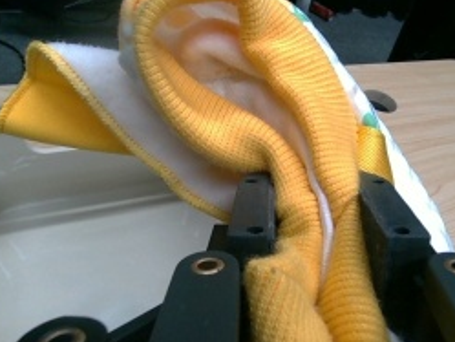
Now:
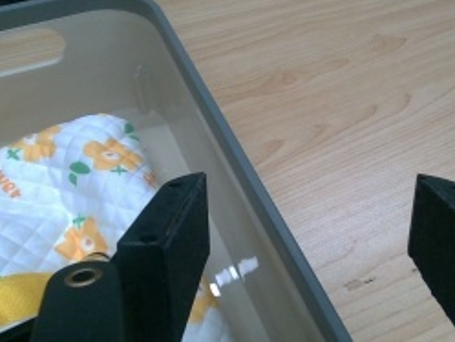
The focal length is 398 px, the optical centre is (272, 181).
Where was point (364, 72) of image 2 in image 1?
hidden
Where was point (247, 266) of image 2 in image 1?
hidden
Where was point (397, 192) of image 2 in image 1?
hidden
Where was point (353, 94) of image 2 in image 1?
hidden
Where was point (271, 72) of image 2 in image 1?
hidden
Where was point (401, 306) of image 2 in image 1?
out of view
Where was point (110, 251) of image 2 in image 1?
hidden
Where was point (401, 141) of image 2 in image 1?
hidden
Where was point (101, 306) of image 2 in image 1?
on the gripper
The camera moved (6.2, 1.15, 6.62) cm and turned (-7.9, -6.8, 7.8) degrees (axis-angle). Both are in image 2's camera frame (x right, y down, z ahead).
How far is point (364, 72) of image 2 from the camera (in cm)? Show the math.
Same point in image 1: hidden, so can't triangulate
Estimated depth ≈ 33.3 cm
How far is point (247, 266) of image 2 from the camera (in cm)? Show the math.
Same point in image 1: hidden, so can't triangulate
Estimated depth ≈ 19.8 cm
